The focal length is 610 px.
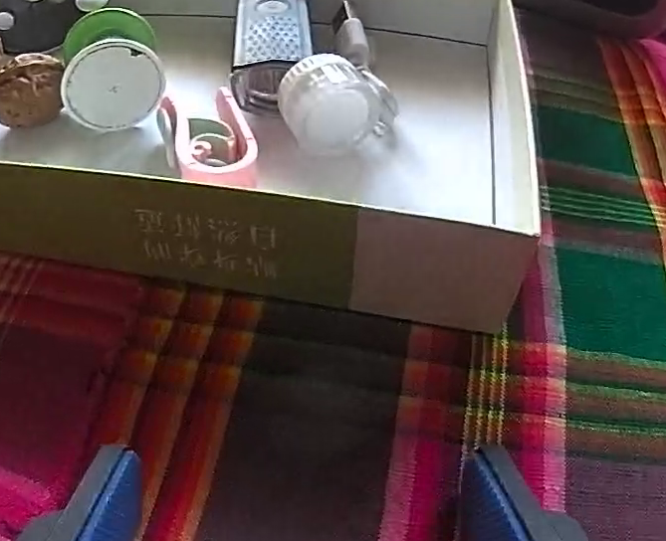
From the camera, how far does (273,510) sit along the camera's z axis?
4.60 inches

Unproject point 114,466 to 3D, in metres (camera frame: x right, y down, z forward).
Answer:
(-0.038, 0.034, 0.098)

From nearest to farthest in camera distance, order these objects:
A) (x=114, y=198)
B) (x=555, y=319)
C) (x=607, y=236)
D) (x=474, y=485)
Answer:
(x=474, y=485) → (x=114, y=198) → (x=555, y=319) → (x=607, y=236)

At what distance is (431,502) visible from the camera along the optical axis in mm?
119

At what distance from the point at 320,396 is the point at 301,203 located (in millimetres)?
43

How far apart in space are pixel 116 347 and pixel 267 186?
6.5cm

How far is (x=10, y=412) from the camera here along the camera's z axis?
127mm

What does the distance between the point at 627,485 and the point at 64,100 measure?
0.626ft

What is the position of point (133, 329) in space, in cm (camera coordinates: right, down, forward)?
(-4.8, 1.4, 14.3)

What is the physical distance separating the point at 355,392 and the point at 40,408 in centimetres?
7.3

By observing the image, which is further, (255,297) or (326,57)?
(326,57)

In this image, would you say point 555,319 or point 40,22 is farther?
point 40,22

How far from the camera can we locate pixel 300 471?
0.402 ft

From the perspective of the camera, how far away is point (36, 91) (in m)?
0.18

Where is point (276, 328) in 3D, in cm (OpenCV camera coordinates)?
(-1.4, 1.4, 14.6)

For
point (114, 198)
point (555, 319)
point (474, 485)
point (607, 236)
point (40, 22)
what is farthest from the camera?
point (40, 22)

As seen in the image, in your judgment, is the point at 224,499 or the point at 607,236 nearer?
the point at 224,499

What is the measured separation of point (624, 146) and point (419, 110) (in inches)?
3.05

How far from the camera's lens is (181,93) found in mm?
206

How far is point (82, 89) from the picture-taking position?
17.6 centimetres

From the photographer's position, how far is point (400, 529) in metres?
0.12

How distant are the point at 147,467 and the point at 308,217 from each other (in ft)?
0.21

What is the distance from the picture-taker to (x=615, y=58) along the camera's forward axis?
0.811 ft
